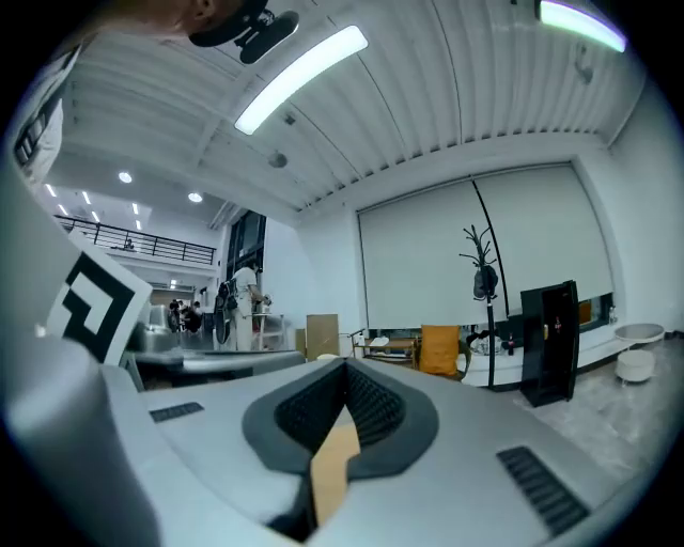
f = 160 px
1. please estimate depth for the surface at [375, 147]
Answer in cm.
approximately 168.4 centimetres
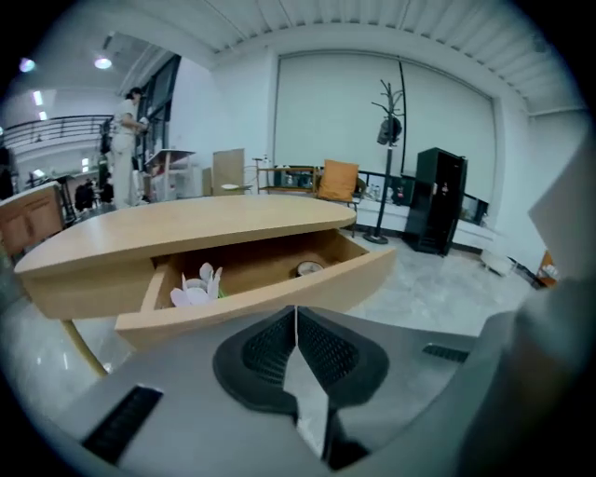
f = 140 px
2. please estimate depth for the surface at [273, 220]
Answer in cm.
approximately 23.9 centimetres
